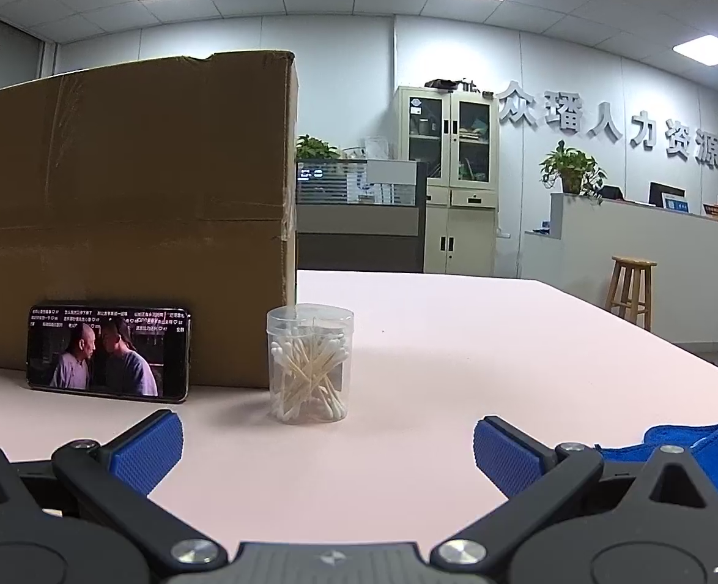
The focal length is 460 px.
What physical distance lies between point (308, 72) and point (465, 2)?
61.81 inches

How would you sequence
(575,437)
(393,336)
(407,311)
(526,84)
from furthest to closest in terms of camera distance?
(526,84) > (407,311) > (393,336) > (575,437)

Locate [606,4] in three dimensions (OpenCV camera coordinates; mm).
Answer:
(2076, -2373, 2820)

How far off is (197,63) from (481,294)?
665mm

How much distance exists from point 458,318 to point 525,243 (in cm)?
284.1

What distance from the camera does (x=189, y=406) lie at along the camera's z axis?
1.143 feet

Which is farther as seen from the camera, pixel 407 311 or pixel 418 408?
pixel 407 311

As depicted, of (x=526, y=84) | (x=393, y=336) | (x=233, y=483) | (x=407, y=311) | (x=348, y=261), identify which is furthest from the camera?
(x=526, y=84)

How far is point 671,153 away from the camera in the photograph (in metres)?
4.010

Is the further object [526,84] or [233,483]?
[526,84]

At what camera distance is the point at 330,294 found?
31.54 inches

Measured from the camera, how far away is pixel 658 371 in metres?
0.453

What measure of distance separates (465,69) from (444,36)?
384mm

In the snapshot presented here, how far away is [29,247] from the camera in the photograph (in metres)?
0.347

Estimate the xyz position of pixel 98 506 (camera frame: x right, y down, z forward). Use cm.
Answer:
(-4.3, 3.6, 6.2)

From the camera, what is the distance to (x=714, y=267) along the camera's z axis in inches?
102.82

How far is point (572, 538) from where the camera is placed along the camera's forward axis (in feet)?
0.180

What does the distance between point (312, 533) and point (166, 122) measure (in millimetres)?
326

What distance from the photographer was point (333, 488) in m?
0.254

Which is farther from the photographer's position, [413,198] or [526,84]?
[526,84]

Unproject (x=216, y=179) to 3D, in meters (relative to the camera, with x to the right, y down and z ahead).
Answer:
(-0.114, -0.091, 0.350)

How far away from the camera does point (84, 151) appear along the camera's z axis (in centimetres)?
33.7

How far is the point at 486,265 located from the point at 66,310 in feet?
12.110
